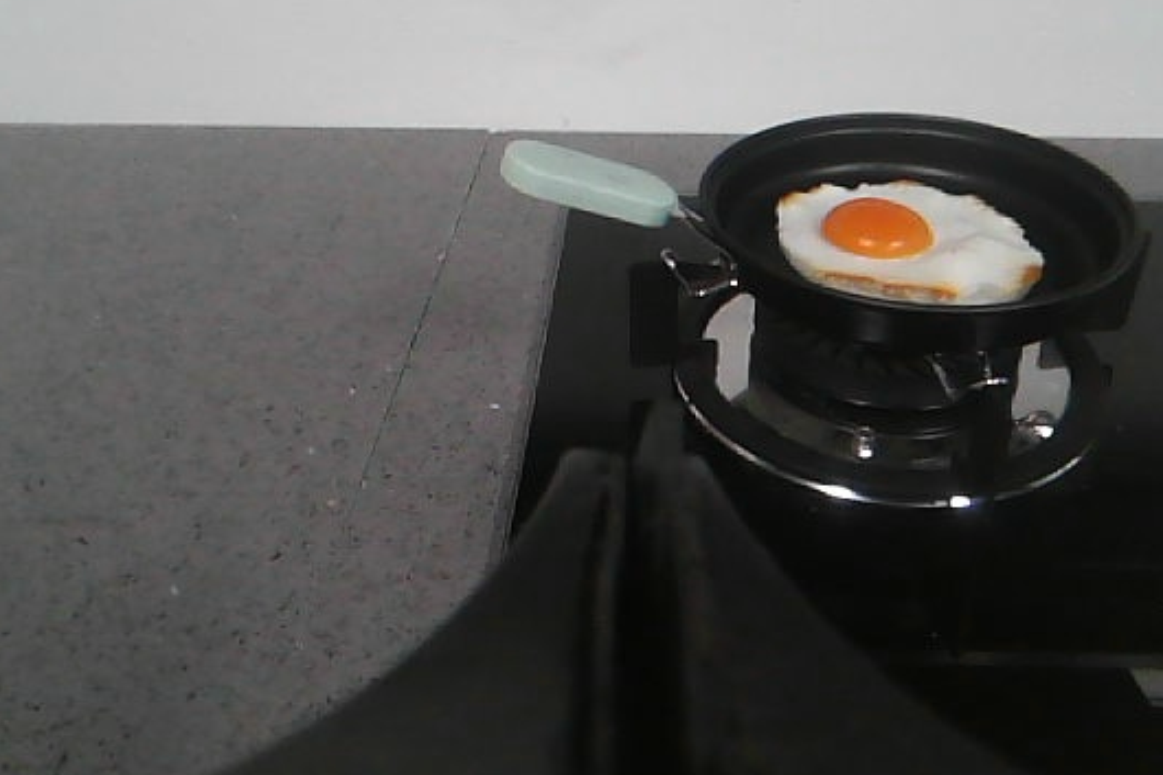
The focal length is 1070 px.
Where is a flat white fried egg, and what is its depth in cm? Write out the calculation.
Location: (911, 244)
Edge pixels: (780, 230), (1038, 251)
Span in pixels = sqrt((1038 - 780)^2 + (251 - 230)^2) = 259 px
Real span: about 9.8 cm
Depth = focal length * real span / span in pixels = 1070 * 9.8 / 259 = 40.5 cm
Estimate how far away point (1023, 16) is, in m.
0.663
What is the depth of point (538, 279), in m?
0.545
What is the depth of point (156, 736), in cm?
32.0
